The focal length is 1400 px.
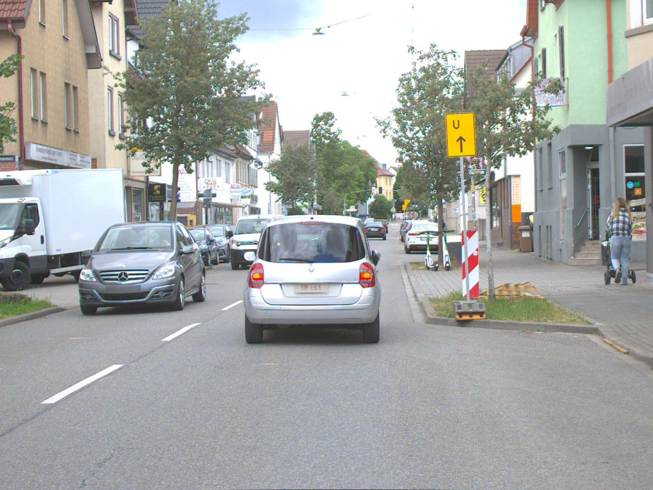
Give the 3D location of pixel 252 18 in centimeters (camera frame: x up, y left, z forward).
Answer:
(727, 240, 4527)

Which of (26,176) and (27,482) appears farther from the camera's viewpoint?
(26,176)

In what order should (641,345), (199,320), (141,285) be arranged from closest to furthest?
1. (641,345)
2. (199,320)
3. (141,285)

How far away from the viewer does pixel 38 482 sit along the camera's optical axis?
794cm

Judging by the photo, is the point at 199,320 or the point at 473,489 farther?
the point at 199,320

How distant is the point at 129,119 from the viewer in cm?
5520

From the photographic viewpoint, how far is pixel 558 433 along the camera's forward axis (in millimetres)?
9972

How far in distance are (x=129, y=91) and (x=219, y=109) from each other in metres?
10.8

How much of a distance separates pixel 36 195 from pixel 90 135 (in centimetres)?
1322

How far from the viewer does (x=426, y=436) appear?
9729mm

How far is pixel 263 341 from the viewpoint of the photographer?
54.5ft

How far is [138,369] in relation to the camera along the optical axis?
1395cm

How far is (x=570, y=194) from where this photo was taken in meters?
42.7

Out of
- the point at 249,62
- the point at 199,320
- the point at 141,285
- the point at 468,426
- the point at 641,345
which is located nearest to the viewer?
the point at 468,426

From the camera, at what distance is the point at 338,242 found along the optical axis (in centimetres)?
1628

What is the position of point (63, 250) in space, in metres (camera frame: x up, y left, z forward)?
(-0.13, 6.59, 35.10)

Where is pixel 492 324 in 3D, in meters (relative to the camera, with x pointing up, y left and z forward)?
(-1.12, -2.36, 19.83)

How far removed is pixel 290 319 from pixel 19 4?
86.6 ft

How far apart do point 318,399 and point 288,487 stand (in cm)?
401

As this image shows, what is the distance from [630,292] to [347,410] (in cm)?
1555

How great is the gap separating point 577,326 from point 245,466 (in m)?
10.9

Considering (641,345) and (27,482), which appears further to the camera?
(641,345)

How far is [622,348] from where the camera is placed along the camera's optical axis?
16.4 meters
